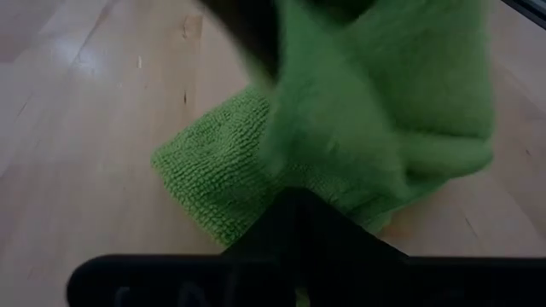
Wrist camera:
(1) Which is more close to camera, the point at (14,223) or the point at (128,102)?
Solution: the point at (14,223)
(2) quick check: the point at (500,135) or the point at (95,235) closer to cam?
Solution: the point at (95,235)
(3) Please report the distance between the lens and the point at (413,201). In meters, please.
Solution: 0.107 m
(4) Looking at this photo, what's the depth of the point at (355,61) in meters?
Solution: 0.076 m
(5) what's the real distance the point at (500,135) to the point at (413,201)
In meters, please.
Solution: 0.063 m
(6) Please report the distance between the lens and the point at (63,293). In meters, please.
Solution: 0.095 m
